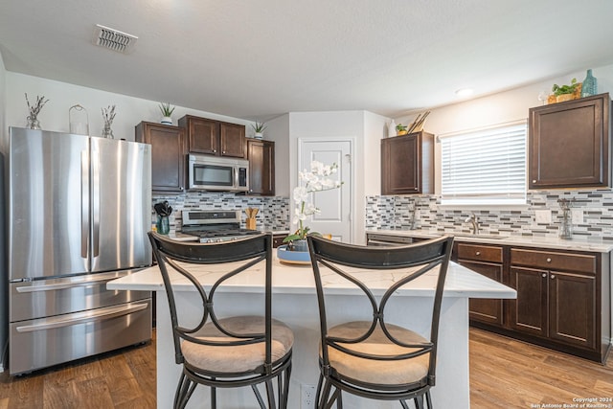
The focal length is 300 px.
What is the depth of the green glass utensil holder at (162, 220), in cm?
350.6
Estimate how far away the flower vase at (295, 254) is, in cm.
164.9
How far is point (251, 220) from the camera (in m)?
4.344
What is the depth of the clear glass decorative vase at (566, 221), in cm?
285.7
